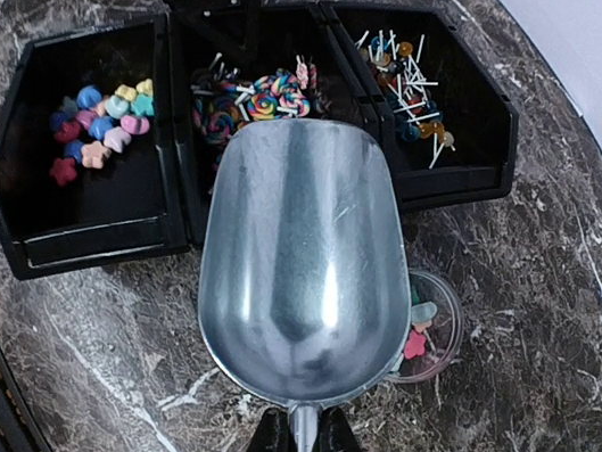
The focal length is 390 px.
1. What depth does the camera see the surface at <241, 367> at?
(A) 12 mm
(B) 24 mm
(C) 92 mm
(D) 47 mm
C
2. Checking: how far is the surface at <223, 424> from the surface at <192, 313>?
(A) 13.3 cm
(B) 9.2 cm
B
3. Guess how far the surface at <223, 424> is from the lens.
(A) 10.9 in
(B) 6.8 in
A
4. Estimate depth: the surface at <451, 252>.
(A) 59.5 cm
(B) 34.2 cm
B
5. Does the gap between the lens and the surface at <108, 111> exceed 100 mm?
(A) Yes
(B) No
A
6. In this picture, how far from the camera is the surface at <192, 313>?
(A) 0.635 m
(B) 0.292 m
B
